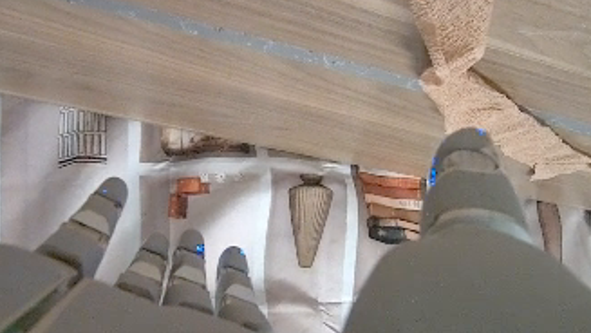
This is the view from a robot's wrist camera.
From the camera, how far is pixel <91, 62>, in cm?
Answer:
37.9 centimeters
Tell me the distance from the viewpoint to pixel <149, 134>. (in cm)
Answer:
55.0 centimeters
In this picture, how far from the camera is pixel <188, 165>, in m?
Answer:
0.562 meters
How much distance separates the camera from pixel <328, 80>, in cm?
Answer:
40.3 centimeters
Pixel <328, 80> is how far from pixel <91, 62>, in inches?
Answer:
9.1 inches
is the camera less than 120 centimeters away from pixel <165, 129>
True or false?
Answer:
True
